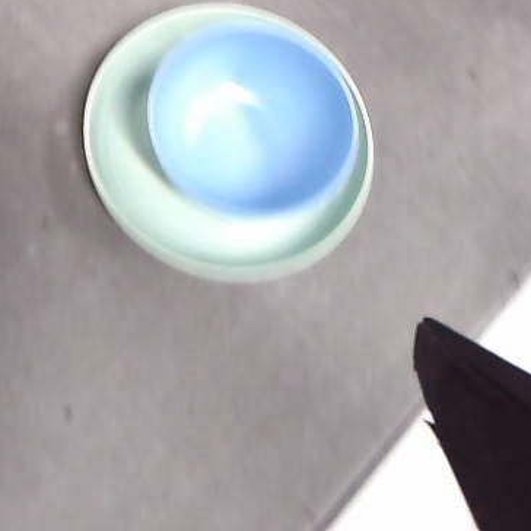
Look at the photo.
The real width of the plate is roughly 205 millimetres.
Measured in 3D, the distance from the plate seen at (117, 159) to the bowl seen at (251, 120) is 100 millimetres.
